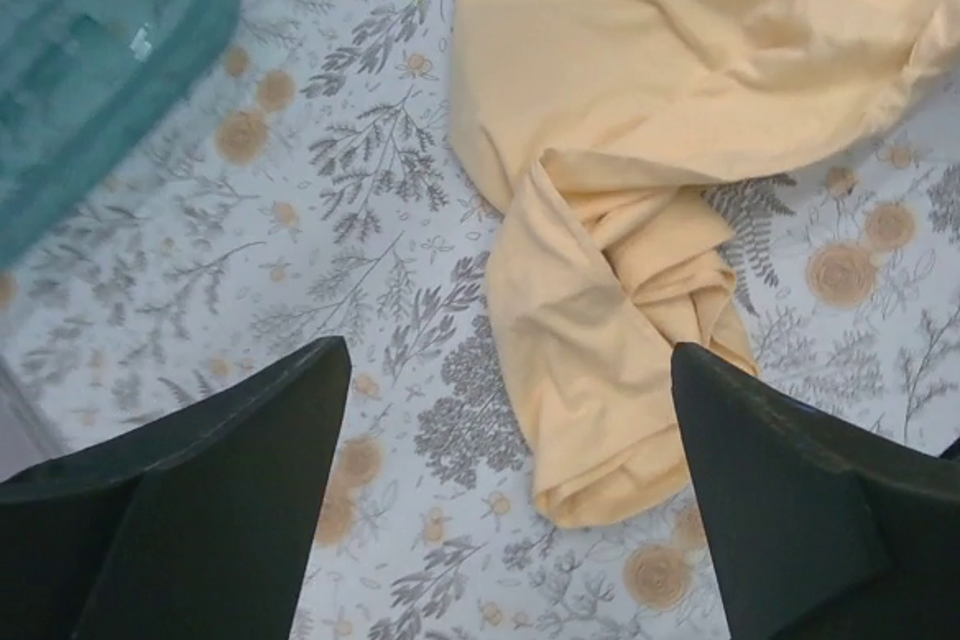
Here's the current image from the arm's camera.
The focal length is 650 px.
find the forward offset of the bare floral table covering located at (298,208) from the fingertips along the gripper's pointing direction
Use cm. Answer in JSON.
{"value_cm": 24}

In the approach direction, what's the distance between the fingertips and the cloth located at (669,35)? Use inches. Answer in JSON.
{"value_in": 12}

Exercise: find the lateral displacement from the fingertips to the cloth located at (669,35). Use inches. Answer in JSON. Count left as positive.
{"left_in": -4}

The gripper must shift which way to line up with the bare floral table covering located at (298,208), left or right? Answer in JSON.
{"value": "left"}

